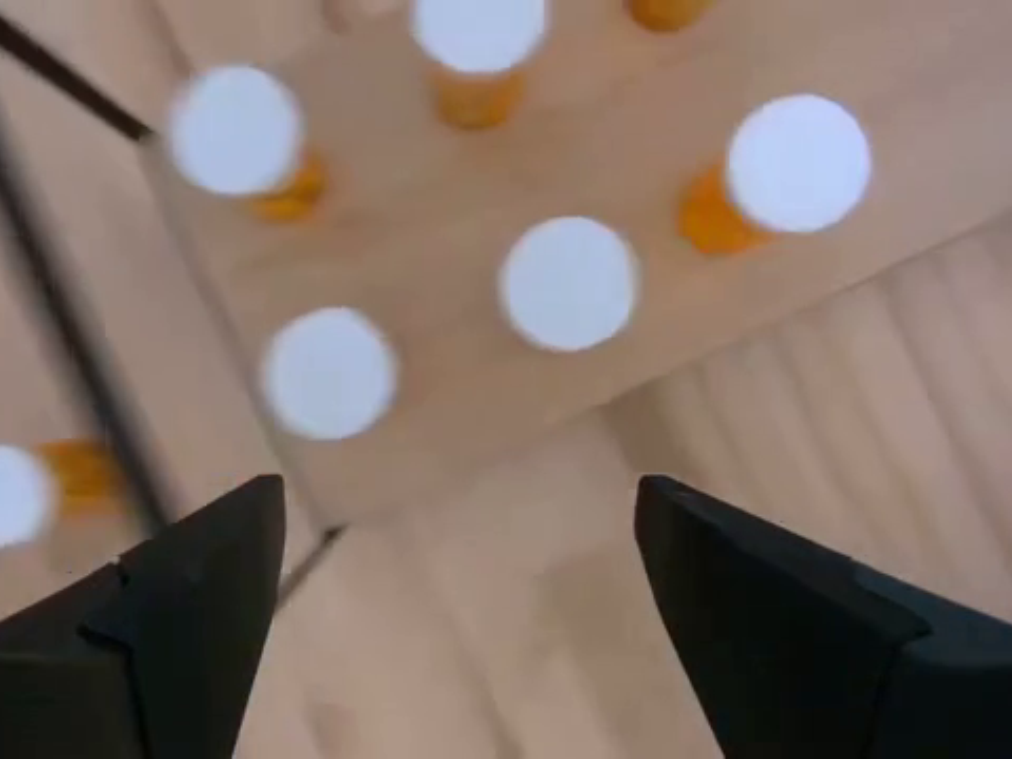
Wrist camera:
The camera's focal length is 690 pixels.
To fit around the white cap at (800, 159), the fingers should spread 4.5cm.
